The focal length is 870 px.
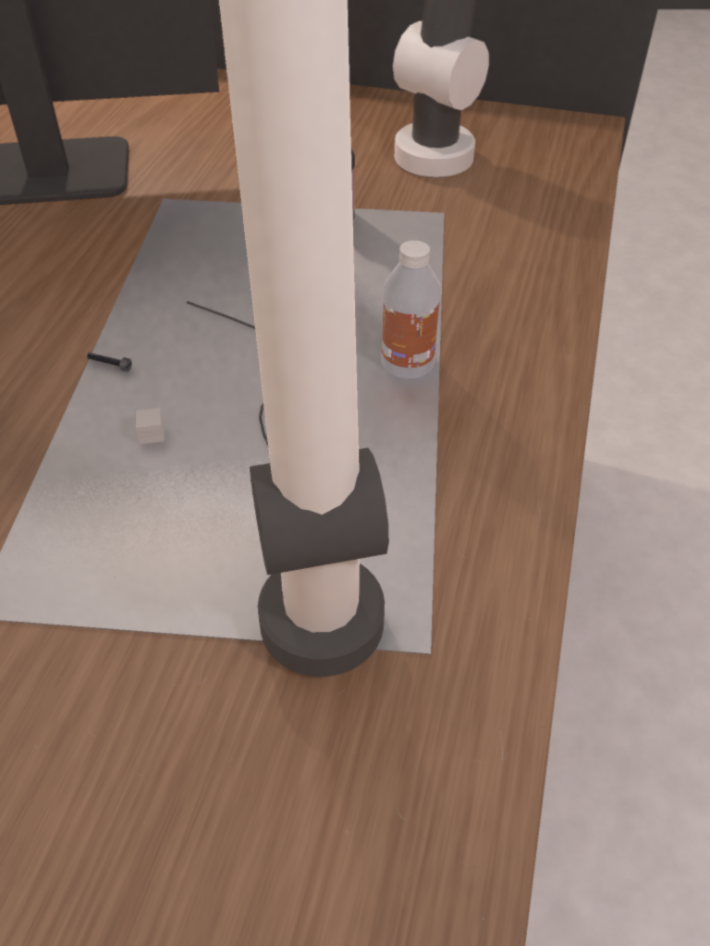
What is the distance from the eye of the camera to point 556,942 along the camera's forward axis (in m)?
1.285

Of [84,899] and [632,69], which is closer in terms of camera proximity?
[84,899]

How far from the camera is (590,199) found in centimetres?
122.2

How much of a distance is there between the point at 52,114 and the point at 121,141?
0.485 feet

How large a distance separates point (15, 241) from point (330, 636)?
0.759 metres

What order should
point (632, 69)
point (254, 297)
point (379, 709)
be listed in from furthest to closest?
point (632, 69) → point (379, 709) → point (254, 297)

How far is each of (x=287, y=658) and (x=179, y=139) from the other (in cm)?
95.0

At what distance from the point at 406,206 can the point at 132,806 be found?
2.863 feet

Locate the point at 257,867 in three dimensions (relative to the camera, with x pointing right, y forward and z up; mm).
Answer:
(-68, 603, -274)

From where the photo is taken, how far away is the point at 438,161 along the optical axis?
1.238m

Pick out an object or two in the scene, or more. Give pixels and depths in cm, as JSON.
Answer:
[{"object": "bottle", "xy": [410, 313], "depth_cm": 89.0}]

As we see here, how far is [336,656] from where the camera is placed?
2.228ft

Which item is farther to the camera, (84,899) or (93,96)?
(93,96)

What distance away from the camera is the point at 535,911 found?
1.315 m

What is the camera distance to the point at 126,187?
1.230 metres

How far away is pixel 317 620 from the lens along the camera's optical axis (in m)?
0.678

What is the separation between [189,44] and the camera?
45.75 inches

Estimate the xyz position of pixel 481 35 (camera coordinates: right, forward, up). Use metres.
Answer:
(0.199, 1.366, 0.690)
